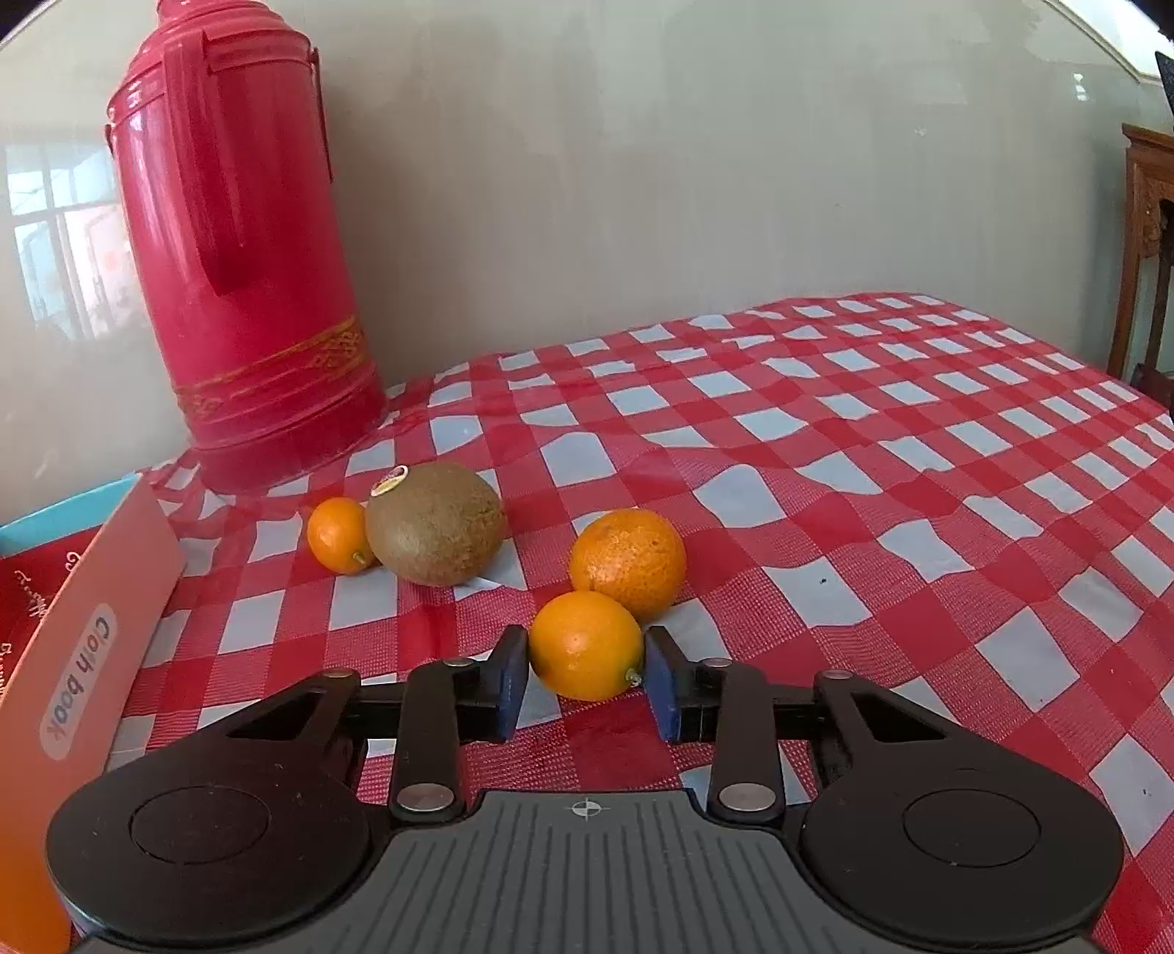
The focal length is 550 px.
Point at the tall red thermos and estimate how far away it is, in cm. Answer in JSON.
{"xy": [243, 265], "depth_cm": 24.0}
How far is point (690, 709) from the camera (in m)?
0.097
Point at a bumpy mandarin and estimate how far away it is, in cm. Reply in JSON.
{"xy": [628, 562], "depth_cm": 16.9}
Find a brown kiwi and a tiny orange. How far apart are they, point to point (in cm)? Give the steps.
Brown kiwi: pixel (435, 525), depth ≈ 19.3 cm
Tiny orange: pixel (338, 534), depth ≈ 21.1 cm
Offset in the image plane ≈ 4.9 cm
Depth offset = 21.1 − 19.3 = 1.8 cm
Total distance = √(offset in the image plane² + depth offset²) = √(4.9² + 1.8²) = 5.2 cm
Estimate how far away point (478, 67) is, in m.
0.333
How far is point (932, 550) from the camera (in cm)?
18.8
